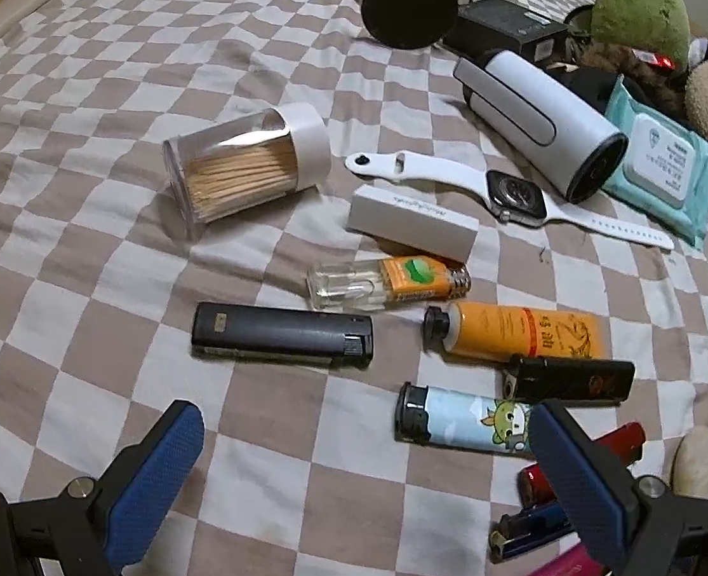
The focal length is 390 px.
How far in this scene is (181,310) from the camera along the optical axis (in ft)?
0.544

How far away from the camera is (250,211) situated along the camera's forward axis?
20.1cm

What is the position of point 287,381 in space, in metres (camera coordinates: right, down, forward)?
(-0.028, 0.039, 0.160)

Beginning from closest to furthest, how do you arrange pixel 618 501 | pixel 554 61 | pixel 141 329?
1. pixel 618 501
2. pixel 141 329
3. pixel 554 61

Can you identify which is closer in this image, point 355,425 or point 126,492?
point 126,492

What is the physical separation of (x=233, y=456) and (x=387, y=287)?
10.1cm

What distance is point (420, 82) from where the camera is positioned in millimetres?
306

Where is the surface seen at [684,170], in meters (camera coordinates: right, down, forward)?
(0.279, -0.101, 0.230)

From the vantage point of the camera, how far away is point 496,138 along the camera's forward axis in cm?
27.2

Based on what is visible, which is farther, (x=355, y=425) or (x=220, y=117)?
(x=220, y=117)

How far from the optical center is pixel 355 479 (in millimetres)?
142

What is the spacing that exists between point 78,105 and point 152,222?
0.151 meters

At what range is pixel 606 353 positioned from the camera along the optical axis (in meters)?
0.189

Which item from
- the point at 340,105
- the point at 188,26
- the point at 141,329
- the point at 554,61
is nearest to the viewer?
the point at 141,329

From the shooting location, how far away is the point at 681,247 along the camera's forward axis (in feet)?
0.801

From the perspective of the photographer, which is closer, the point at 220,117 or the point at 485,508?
the point at 485,508

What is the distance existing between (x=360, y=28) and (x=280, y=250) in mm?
305

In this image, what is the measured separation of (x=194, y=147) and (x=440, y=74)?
0.249 meters

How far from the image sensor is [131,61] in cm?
25.8

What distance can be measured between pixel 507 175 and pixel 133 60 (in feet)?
1.059

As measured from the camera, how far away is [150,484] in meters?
0.076

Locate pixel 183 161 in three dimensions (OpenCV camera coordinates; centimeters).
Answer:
(-8.8, -6.5, 18.0)

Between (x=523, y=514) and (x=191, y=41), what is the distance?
421mm
